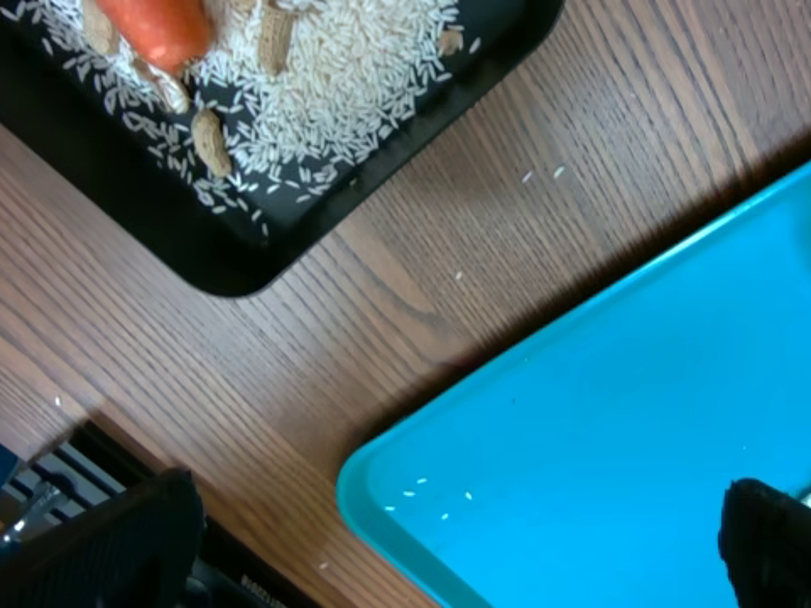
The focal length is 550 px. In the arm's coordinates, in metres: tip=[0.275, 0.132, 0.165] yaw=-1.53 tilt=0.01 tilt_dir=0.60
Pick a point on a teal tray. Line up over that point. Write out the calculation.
Teal tray: pixel (707, 379)
Going straight down, the gripper lands at: (464, 215)
Offset right in the picture ≈ 0.127 m
Offset up in the picture ≈ -0.084 m
Picture right, in the arm's axes = (cos(yaw), sin(yaw)) = (cos(-1.53), sin(-1.53)) = (0.041, -0.999)
Picture up, in the arm's axes = (-sin(yaw), cos(yaw)) = (0.999, 0.041)
Move = offset right × picture right + offset up × picture up = 0.127 × (0.041, -0.999) + (-0.084) × (0.999, 0.041) = (-0.079, -0.130) m
New position = tip + move = (0.275, 0.132) + (-0.079, -0.130) = (0.196, 0.002) m
Distance to move = √((-0.079)² + (-0.130)²) = 0.152 m
Already lined up (within 0.02 m)? 0.152 ≥ 0.02, so no
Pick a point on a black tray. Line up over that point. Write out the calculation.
Black tray: pixel (215, 247)
Going straight down, the gripper lands at: (464, 215)
Offset right in the picture ≈ -0.113 m
Offset up in the picture ≈ -0.013 m
Picture right, in the arm's axes = (cos(yaw), sin(yaw)) = (cos(-1.53), sin(-1.53)) = (0.041, -0.999)
Picture up, in the arm's axes = (-sin(yaw), cos(yaw)) = (0.999, 0.041)
Move = offset right × picture right + offset up × picture up = -0.113 × (0.041, -0.999) + (-0.013) × (0.999, 0.041) = (-0.018, 0.112) m
New position = tip + move = (0.275, 0.132) + (-0.018, 0.112) = (0.257, 0.244) m
Distance to move = √((-0.018)² + 0.112²) = 0.113 m
Already lined up (within 0.02 m)? 0.113 ≥ 0.02, so no
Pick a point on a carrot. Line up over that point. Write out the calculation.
Carrot: pixel (163, 26)
Going straight down, the gripper lands at: (464, 215)
Offset right in the picture ≈ -0.105 m
Offset up in the picture ≈ 0.076 m
Picture right, in the arm's axes = (cos(yaw), sin(yaw)) = (cos(-1.53), sin(-1.53)) = (0.041, -0.999)
Picture up, in the arm's axes = (-sin(yaw), cos(yaw)) = (0.999, 0.041)
Move = offset right × picture right + offset up × picture up = -0.105 × (0.041, -0.999) + 0.076 × (0.999, 0.041) = (0.072, 0.108) m
New position = tip + move = (0.275, 0.132) + (0.072, 0.108) = (0.347, 0.240) m
Distance to move = √(0.072² + 0.108²) = 0.130 m
Already lined up (within 0.02 m)? 0.130 ≥ 0.02, so no
